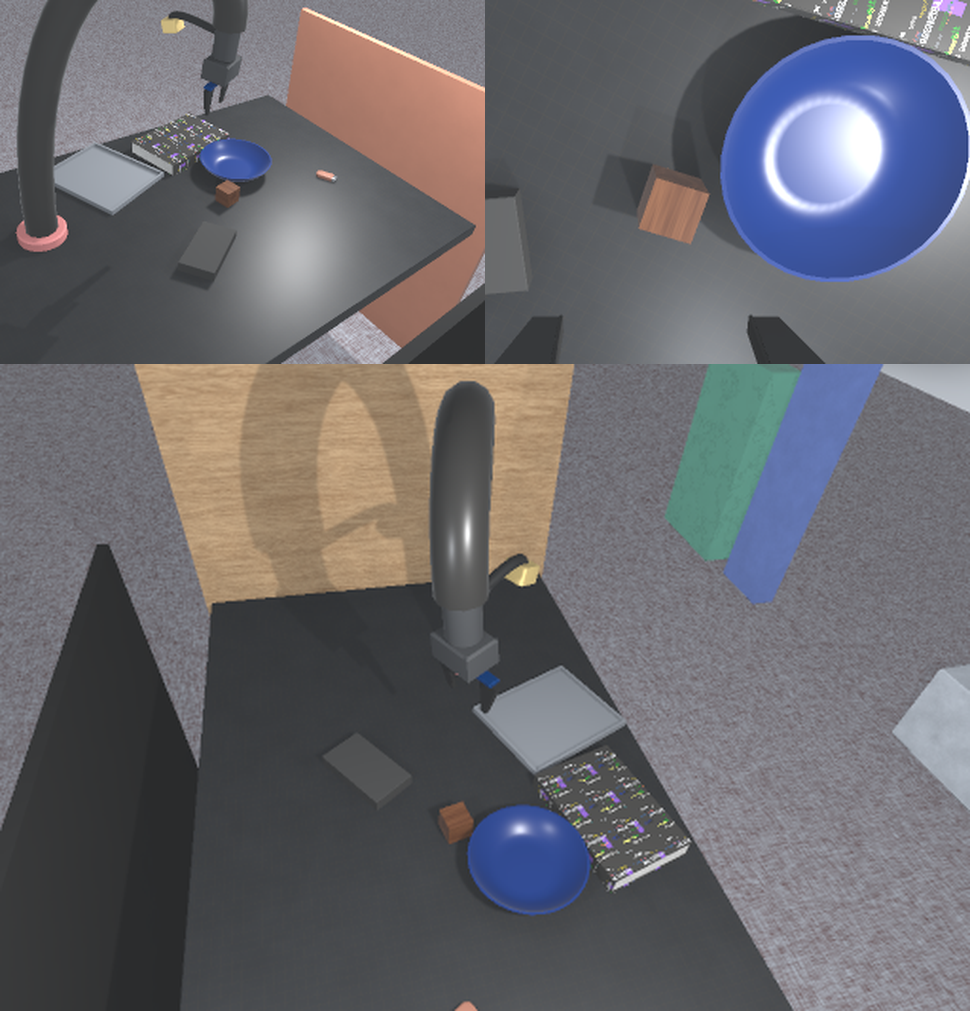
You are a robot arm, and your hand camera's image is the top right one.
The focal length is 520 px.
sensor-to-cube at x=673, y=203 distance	34.4 cm
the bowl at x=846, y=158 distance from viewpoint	39.5 cm
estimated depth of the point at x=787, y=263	37.8 cm
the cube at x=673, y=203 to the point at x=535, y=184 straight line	10.2 cm
